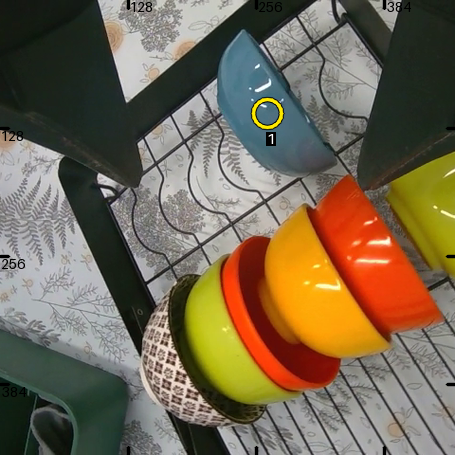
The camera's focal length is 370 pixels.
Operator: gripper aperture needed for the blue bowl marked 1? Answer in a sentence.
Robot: The real width of the blue bowl marked 1 is roughly 44 mm.
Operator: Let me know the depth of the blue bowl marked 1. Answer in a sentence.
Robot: The z-distance from the camera to the blue bowl marked 1 is 228 mm.
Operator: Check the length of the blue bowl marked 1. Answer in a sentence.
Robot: The overall length of the blue bowl marked 1 works out to 101 mm.
